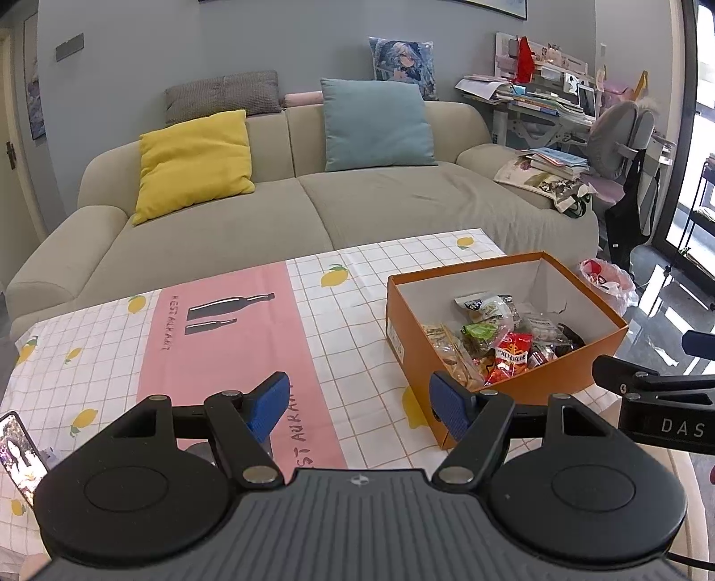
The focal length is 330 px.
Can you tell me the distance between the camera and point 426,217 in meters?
0.867

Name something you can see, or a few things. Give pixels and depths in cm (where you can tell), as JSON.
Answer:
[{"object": "lit phone", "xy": [20, 452]}, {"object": "tablecloth", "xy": [215, 340], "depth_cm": 52.3}]

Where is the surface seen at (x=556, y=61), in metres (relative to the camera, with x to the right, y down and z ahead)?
(1.125, -1.352, 1.282)

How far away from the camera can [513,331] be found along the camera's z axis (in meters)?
0.467

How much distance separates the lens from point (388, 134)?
1198 millimetres

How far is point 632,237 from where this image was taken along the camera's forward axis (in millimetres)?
1067

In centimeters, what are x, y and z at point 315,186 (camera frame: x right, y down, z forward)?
(-14.9, -38.5, 109.1)

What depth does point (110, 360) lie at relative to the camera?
0.477 metres

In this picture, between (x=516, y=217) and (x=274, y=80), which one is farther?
(x=274, y=80)

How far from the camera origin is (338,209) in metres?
0.932

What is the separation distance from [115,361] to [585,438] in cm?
65.2

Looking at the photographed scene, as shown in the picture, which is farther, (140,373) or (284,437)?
(140,373)

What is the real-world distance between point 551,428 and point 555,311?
1.716 feet

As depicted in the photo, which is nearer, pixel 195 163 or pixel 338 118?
pixel 195 163

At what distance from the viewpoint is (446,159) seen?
1430 mm

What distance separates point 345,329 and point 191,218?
689 mm

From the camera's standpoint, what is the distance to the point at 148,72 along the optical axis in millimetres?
1003

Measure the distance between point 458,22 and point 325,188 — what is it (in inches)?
49.94
